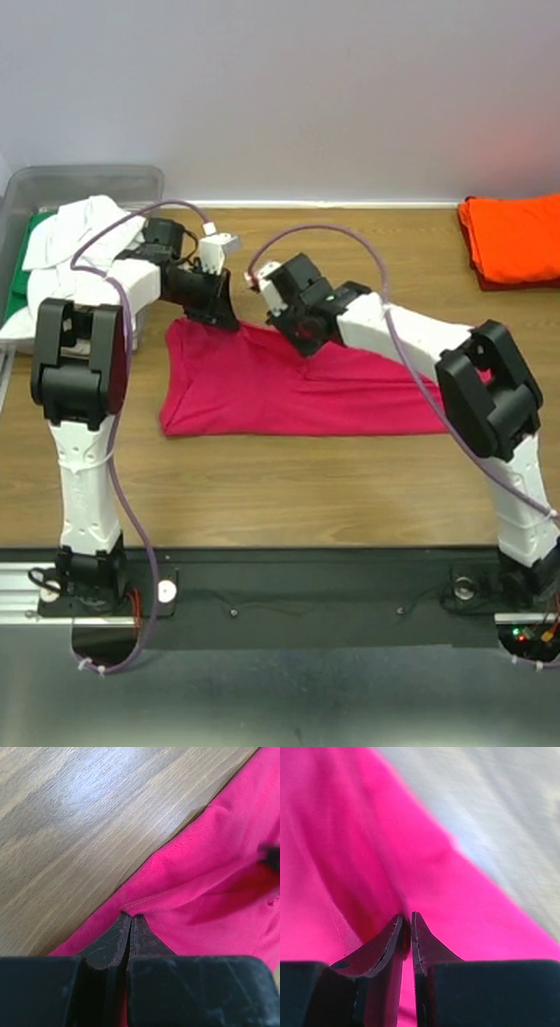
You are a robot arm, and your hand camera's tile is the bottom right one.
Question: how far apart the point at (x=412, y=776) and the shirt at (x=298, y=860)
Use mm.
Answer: 86

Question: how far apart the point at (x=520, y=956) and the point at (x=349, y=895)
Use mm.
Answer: 149

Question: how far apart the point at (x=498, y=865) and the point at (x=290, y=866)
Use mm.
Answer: 141

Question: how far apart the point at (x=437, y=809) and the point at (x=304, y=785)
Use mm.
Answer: 80

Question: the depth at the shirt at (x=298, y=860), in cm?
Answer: 14.5

